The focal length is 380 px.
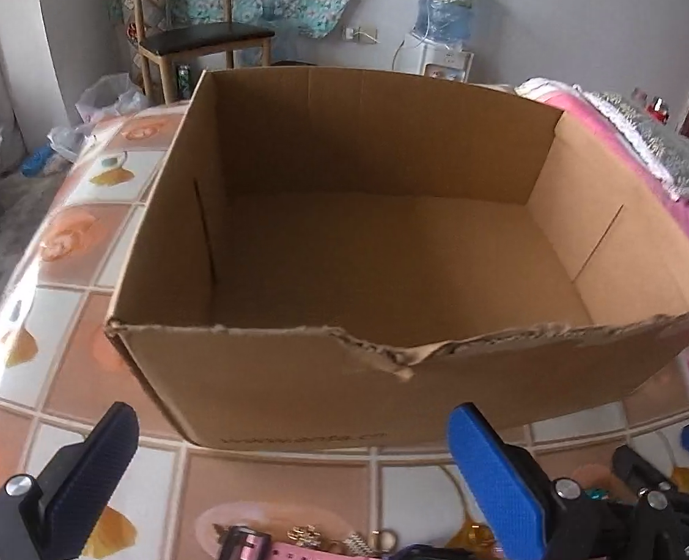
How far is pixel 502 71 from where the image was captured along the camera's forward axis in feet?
5.532

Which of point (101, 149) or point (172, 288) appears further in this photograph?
point (101, 149)

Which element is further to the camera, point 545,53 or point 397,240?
point 545,53

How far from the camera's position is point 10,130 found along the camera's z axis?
40.09 inches

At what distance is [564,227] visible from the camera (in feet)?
0.943

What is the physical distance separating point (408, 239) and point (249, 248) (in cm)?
12.2

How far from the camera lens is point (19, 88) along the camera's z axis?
0.945 meters

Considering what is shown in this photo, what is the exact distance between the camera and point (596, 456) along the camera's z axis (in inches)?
7.42

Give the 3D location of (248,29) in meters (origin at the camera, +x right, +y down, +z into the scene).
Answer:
(-0.292, -0.871, 1.053)

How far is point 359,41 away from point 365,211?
1.713m

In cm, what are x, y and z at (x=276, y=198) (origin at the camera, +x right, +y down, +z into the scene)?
(-5.5, -6.8, 30.4)

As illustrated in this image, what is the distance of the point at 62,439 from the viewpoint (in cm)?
15.3

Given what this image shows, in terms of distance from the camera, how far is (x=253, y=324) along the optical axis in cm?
22.3

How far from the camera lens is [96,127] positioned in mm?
420

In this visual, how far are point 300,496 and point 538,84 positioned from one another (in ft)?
2.562

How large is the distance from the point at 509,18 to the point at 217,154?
1.998 metres

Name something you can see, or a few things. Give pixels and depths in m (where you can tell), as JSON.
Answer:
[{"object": "worktop", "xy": [68, 321], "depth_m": 0.204}, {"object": "open cardboard box", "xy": [379, 236], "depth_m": 0.288}, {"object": "wooden chair", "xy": [190, 22]}]

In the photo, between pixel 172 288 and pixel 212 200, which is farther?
pixel 212 200
